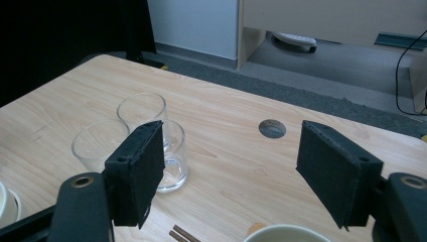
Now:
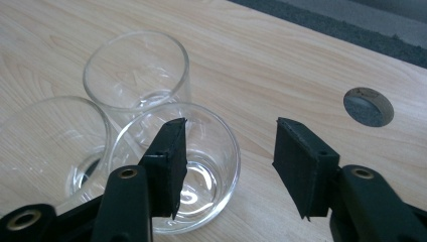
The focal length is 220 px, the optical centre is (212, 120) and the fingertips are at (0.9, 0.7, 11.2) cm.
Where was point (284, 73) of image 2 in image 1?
[225, 114]
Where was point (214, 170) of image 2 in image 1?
[181, 164]
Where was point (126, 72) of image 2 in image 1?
[133, 118]
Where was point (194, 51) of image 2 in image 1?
[173, 106]
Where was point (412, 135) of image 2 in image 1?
[294, 141]
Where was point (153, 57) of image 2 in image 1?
[149, 110]
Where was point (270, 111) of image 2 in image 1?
[216, 134]
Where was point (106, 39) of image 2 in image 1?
[120, 102]
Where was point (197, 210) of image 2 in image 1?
[171, 182]
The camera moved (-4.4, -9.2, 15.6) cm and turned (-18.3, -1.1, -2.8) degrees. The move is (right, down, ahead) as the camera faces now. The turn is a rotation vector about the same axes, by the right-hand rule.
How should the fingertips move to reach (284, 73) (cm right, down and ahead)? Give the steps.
Same point in image 1: (225, 114)
Lens distortion: small
Corrected for the turn = (225, 114) rotated by (18.3, 1.1, 2.8) degrees = (232, 41)
Shift in x = 232 - 284 = -52 px
Pixels from centre = 232 - 212 = 20 px
Depth = (focal length * move right - pixels from centre * move ahead) / shift = (220 * (-4.4) - 20 * 15.6) / (-52) = (-968 - 312) / (-52) = -1280 / (-52) = 24.6 cm
Right of the camera ~ 8.1 cm
Down from the camera ~ -5.4 cm
Offset = (right, down, depth) - fingertips = (8.1, -5.4, 24.6) - (0.9, 0.7, 11.2) = (7.2, -6.1, 13.4) cm
Is that point where the fingertips would close? no
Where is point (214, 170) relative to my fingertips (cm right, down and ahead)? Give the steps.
Same point in image 1: (181, 164)
Lens distortion: small
Corrected for the turn = (181, 164) rotated by (18.3, 1.1, 2.8) degrees = (185, 92)
Shift in y = 92 - 170 = -78 px
Pixels from centre = 92 - 120 = -28 px
Depth = (focal length * move down - pixels from centre * move ahead) / shift = (220 * (-9.2) - (-28) * 15.6) / (-78) = (-2024 - (-436.8)) / (-78) = -1587.2 / (-78) = 20.3 cm
Right of the camera = (x - centre x) * depth / focal length = (214 - 212) * 20.3 / 220 = 0.2 cm
Down from the camera = (y - centre y) * depth / focal length = (170 - 120) * 20.3 / 220 = 4.6 cm
Offset = (right, down, depth) - fingertips = (0.2, 4.6, 20.3) - (0.9, 0.7, 11.2) = (-0.7, 3.9, 9.1) cm
Is that point where the fingertips would close? no
